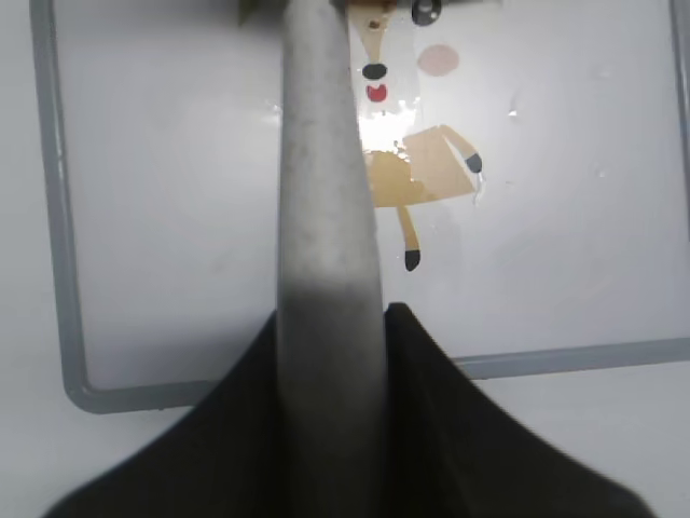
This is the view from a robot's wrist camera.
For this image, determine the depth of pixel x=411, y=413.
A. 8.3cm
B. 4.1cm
A
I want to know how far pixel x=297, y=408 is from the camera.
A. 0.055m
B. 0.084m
B
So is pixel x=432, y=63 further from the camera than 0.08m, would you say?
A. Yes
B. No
A
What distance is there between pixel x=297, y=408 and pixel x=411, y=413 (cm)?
1.8cm
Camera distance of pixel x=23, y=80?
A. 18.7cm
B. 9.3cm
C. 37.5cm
A
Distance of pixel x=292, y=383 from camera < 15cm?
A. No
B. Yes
B
